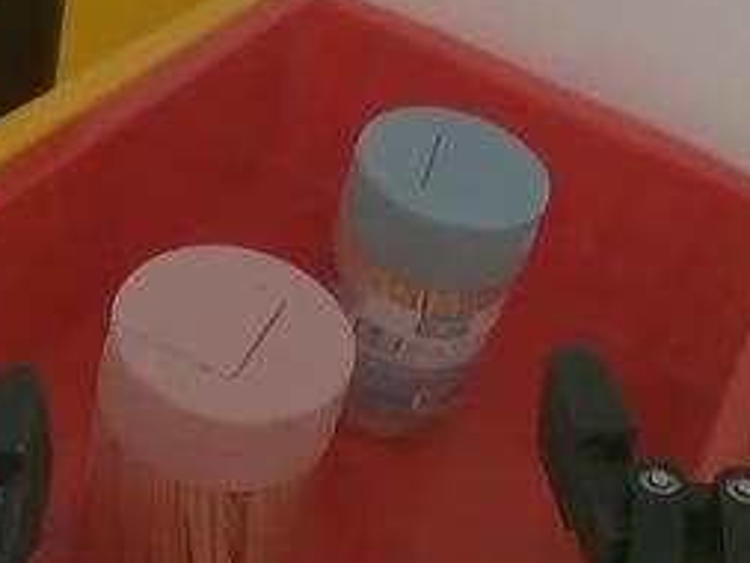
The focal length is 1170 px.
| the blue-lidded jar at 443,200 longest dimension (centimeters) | 8.9 |
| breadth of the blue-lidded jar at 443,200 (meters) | 0.045 |
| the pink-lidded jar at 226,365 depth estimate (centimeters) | 22.2 |
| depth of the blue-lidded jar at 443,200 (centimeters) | 27.7 |
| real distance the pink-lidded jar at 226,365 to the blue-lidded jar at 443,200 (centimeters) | 8.0 |
